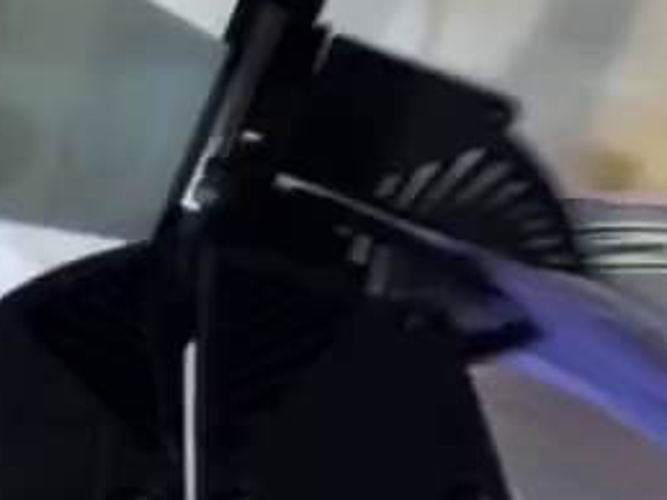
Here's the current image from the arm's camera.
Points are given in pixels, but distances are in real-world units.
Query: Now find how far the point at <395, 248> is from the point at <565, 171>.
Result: Approximately 12 cm
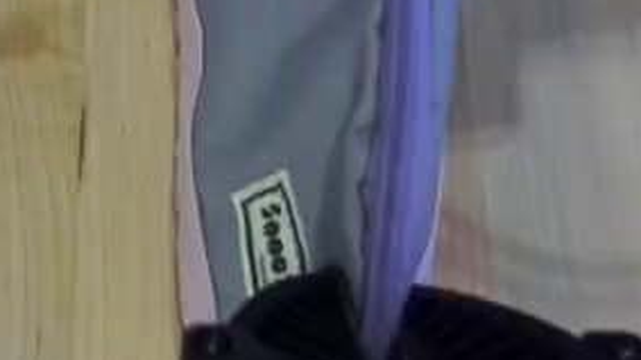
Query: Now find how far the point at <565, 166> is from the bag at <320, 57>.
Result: Approximately 12 cm
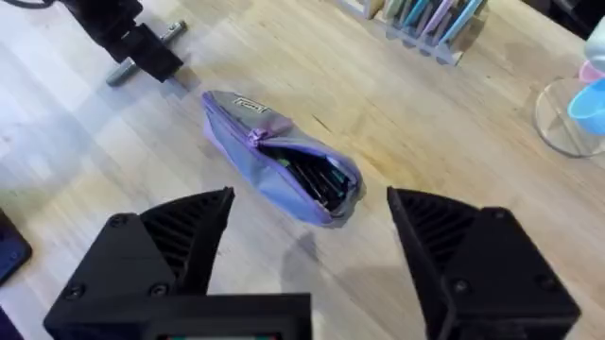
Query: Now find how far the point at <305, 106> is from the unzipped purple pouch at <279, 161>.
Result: Approximately 13 cm
